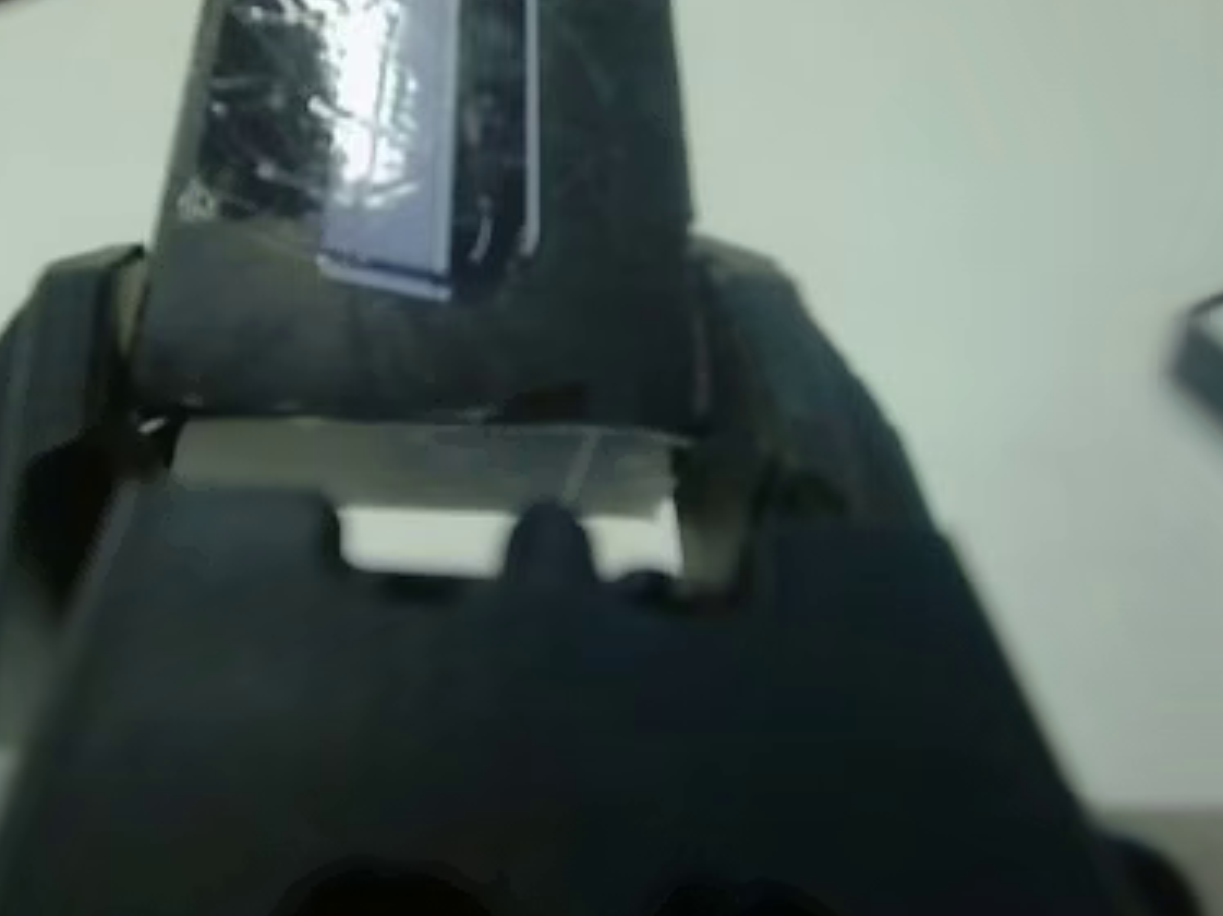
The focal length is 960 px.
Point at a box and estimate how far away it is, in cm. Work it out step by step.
Pixel: (423, 214)
Opposite edges: (199, 51), (676, 68)
Size in pixels = √((676 - 199)² + (68 - 51)²) = 477 px
Actual size ≈ 5.1 cm
Depth = focal length × actual size / size in pixels = 960 × 5.1 / 477 = 10.3 cm
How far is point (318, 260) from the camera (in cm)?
9.3
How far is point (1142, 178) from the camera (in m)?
0.279
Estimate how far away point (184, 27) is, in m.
0.525
